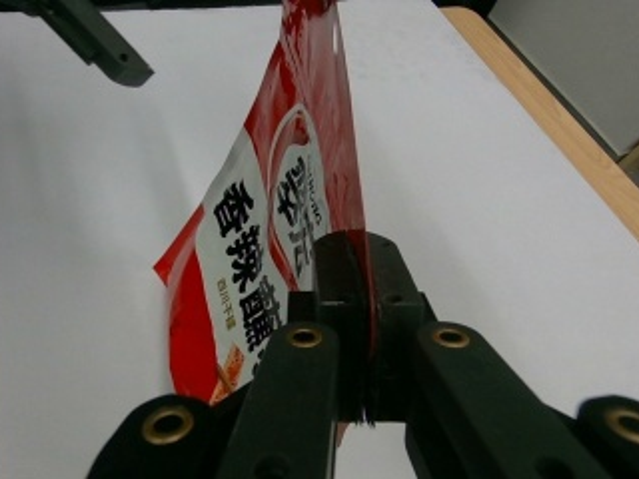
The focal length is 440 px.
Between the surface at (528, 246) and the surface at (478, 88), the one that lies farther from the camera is the surface at (478, 88).
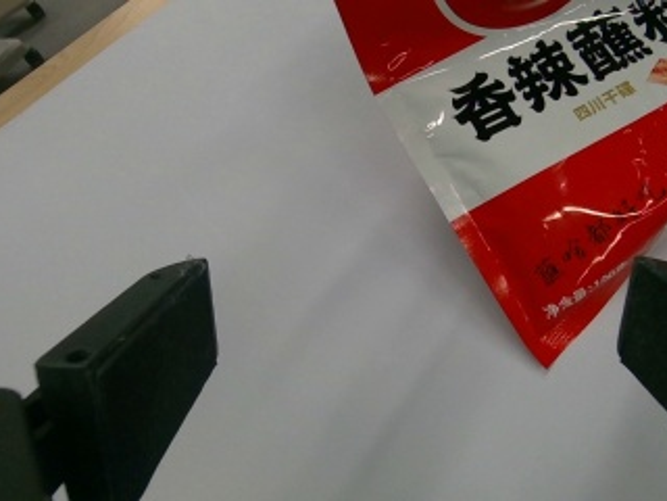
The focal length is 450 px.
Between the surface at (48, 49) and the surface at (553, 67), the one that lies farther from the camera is the surface at (48, 49).
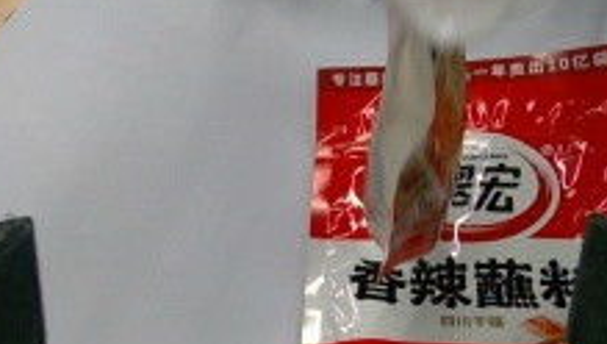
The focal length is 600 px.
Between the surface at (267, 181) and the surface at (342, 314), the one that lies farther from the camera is the surface at (267, 181).
